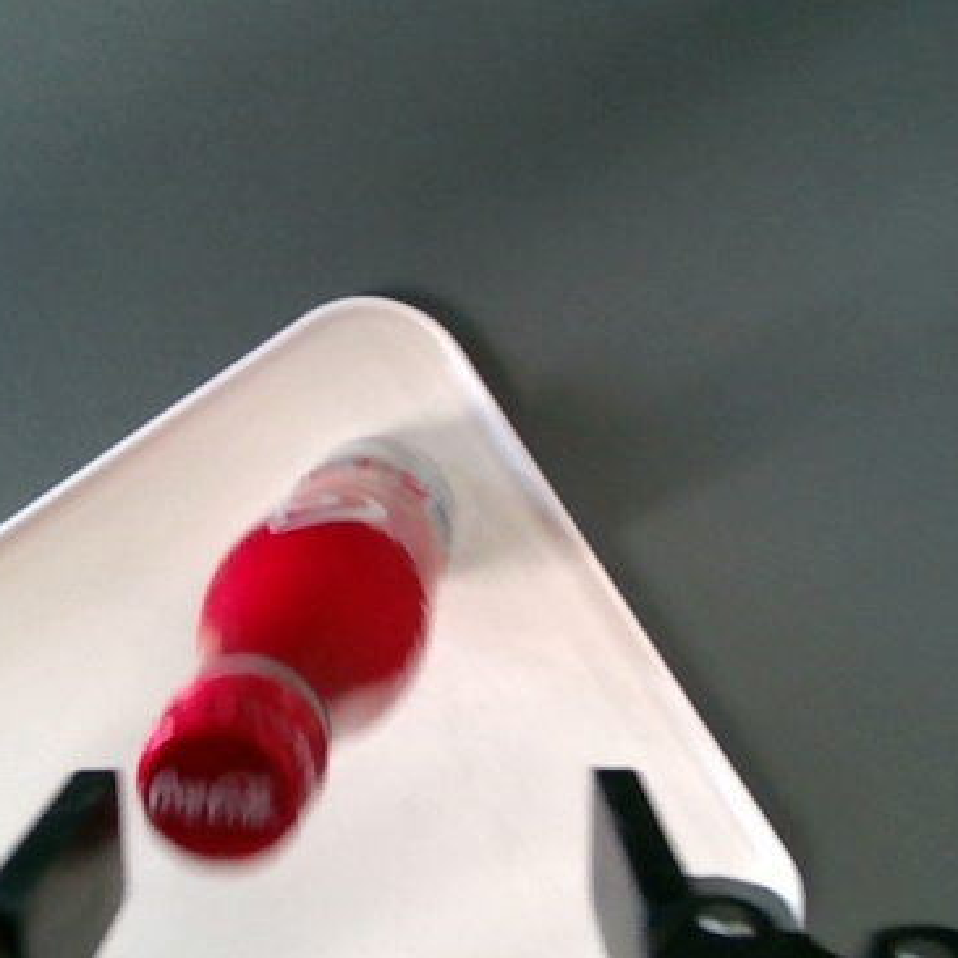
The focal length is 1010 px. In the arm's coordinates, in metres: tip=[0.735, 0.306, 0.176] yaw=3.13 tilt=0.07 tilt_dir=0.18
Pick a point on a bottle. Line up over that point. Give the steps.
Bottle: pixel (312, 634)
Spot straight below the gripper: (377, 690)
Error right in the image ≈ -0.011 m
Error up in the image ≈ 0.015 m
Image right, in the arm's axes = (cos(yaw), sin(yaw)) = (cos(3.13), sin(3.13)) = (-1.000, 0.012)
Image up, in the arm's axes = (-sin(yaw), cos(yaw)) = (-0.012, -1.000)
Move = error right · image right + error up · image up = -0.011 · (-1.000, 0.012) + 0.015 · (-0.012, -1.000) = (0.011, -0.015) m
New position = tip + move = (0.735, 0.306) + (0.011, -0.015) = (0.746, 0.291) m
Length of the move = √(0.011² + (-0.015)²) = 0.019 m
Already lined up (within 0.02 m)? 0.019 < 0.02, so yes
